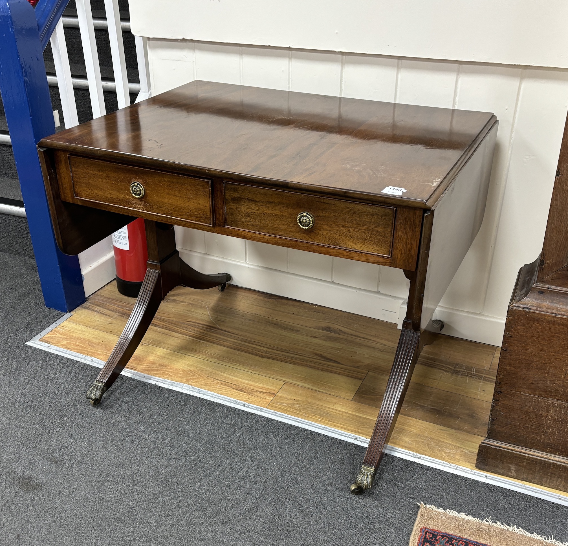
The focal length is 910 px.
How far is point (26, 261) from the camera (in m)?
3.004
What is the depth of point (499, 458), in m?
2.100
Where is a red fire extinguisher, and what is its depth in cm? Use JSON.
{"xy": [130, 257], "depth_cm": 273.1}
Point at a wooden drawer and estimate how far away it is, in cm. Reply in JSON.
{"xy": [323, 213], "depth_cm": 191.3}
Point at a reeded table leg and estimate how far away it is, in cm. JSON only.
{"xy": [151, 298], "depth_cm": 244.0}
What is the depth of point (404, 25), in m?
2.283
